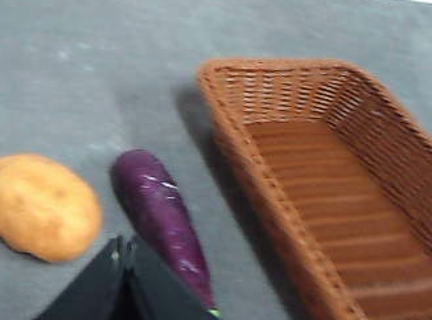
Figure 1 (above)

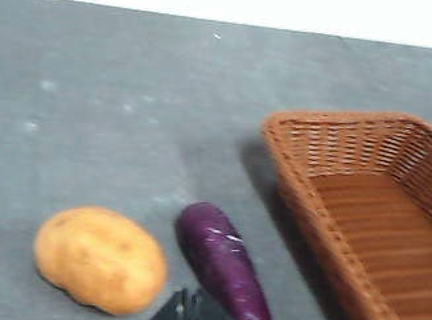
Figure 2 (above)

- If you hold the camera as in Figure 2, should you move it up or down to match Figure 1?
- Down
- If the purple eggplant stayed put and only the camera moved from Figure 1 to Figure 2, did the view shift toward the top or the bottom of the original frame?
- The top
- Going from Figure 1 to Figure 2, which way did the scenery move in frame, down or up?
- Down
